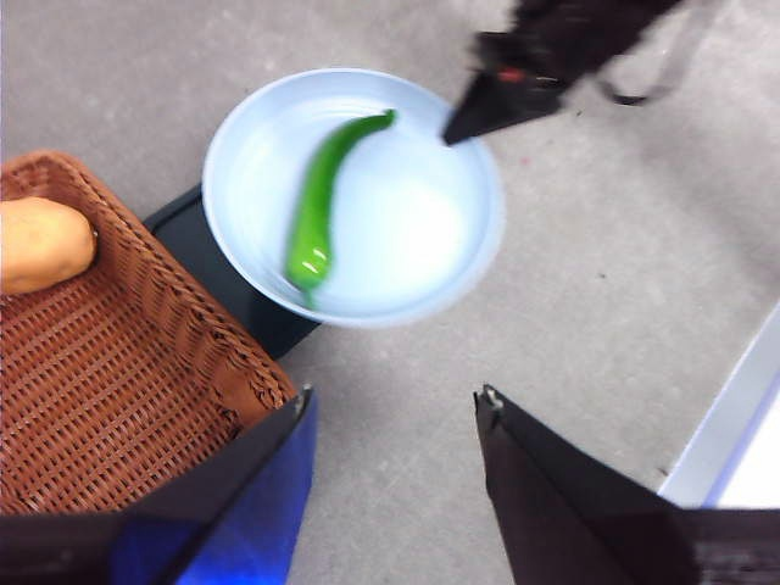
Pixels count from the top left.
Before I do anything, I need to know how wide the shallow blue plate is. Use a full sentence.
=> Edge to edge, the shallow blue plate spans 7.1 inches.
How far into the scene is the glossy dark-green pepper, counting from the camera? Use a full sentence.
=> In this image, the depth of the glossy dark-green pepper is roughly 13.1 inches.
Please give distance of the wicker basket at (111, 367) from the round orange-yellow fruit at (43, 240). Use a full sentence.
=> Going straight from the wicker basket to the round orange-yellow fruit covers 3.9 inches.
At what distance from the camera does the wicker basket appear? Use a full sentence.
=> The photo places the wicker basket at a depth of 15.6 inches.
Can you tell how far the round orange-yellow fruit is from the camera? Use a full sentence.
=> The range from the camera to the round orange-yellow fruit is 15.0 inches.
